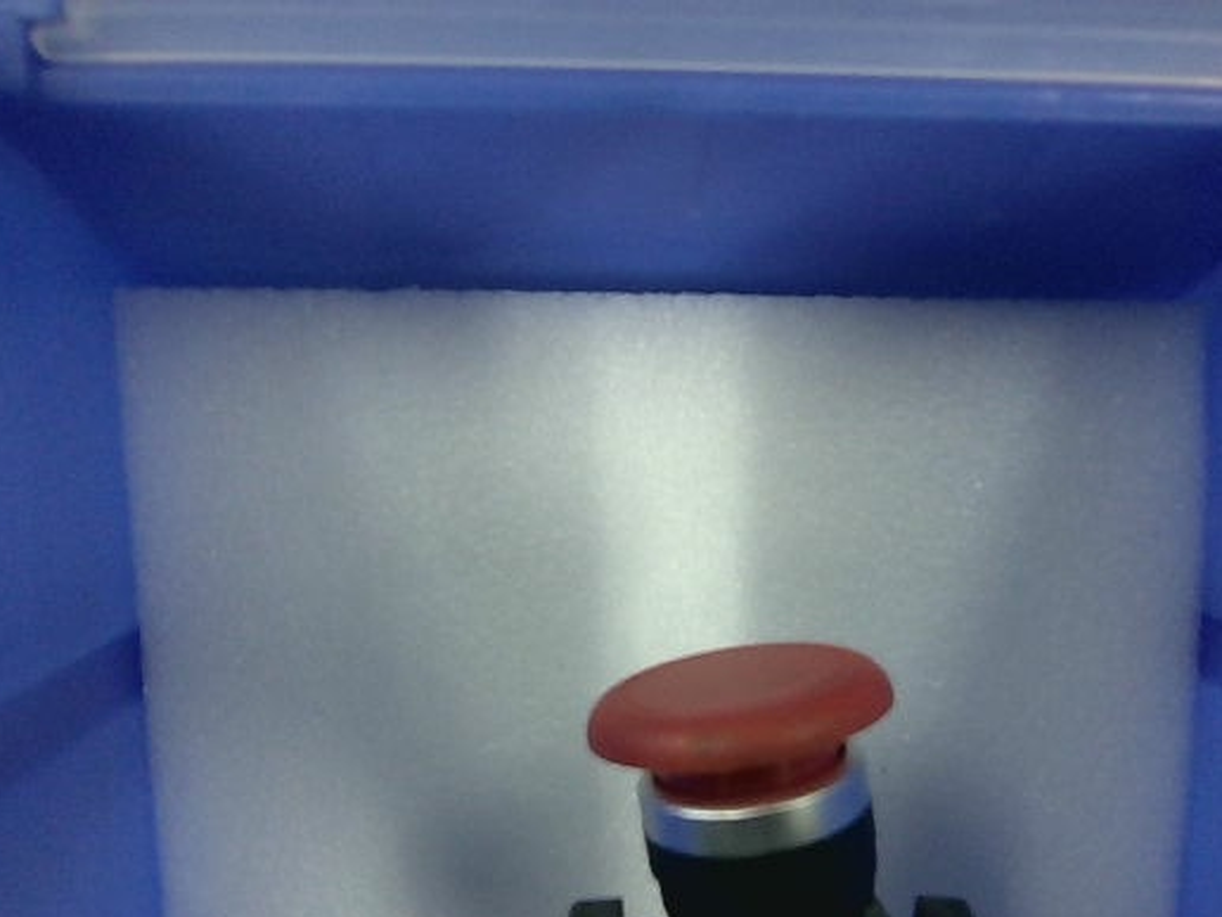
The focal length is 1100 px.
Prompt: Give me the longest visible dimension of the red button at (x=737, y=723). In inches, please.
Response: About 1.6 inches, I think.

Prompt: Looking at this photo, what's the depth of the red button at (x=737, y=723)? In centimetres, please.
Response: Maybe 14.1 centimetres.

